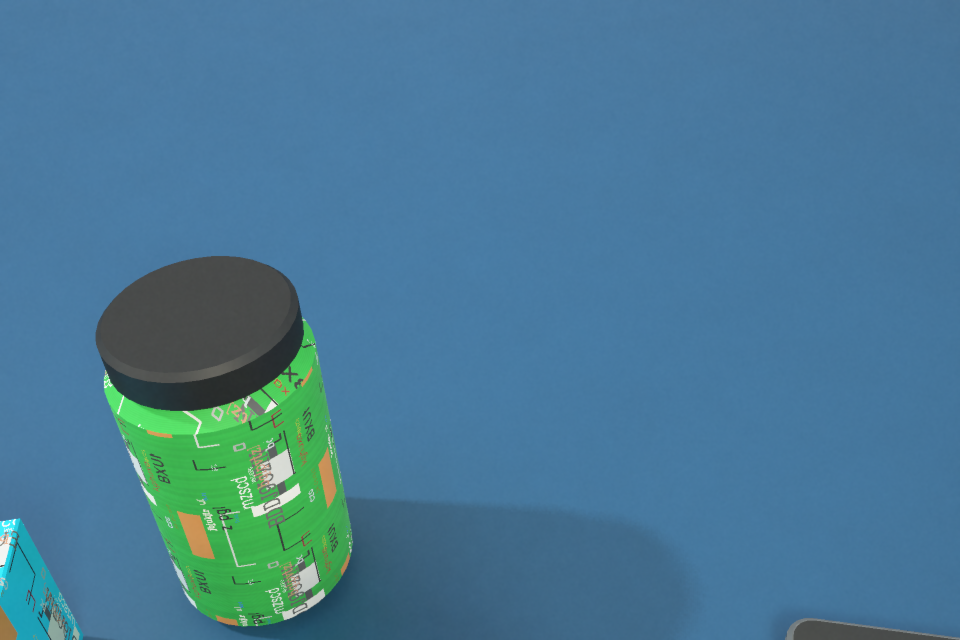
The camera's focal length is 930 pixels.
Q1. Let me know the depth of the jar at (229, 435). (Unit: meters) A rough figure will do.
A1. approx. 0.27 m

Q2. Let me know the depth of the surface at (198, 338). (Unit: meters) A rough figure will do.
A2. approx. 0.27 m

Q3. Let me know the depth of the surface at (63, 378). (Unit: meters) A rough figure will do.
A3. approx. 0.44 m

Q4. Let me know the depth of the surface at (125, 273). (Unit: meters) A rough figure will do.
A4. approx. 0.51 m

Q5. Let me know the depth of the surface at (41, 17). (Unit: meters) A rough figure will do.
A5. approx. 0.81 m

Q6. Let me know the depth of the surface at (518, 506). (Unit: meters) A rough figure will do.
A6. approx. 0.37 m

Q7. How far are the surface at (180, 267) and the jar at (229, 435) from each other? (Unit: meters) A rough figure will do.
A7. approx. 0.06 m

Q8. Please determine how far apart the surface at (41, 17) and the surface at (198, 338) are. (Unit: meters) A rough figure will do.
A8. approx. 0.68 m

